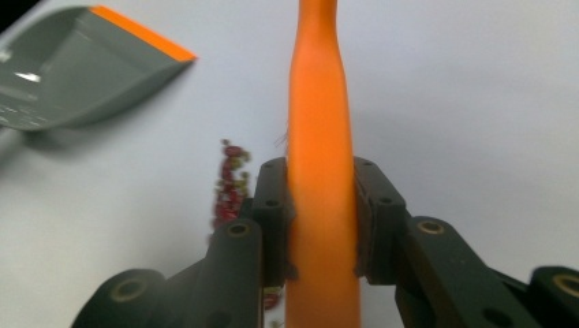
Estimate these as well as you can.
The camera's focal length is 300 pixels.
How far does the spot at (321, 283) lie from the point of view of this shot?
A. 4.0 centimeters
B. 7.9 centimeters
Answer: B
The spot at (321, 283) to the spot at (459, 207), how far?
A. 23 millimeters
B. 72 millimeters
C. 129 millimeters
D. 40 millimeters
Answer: C
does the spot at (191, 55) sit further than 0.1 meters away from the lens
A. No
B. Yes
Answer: B
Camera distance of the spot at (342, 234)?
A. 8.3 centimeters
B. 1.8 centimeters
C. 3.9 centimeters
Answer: A
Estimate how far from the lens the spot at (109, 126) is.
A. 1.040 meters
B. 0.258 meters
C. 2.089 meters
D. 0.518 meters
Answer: B
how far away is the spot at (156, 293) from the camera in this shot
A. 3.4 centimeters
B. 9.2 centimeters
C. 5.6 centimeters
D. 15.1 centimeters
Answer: C
